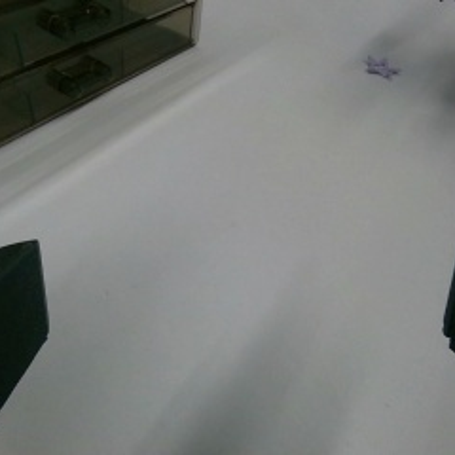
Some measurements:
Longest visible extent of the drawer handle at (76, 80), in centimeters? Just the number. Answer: 3.6
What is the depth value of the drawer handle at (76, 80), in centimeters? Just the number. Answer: 23.8
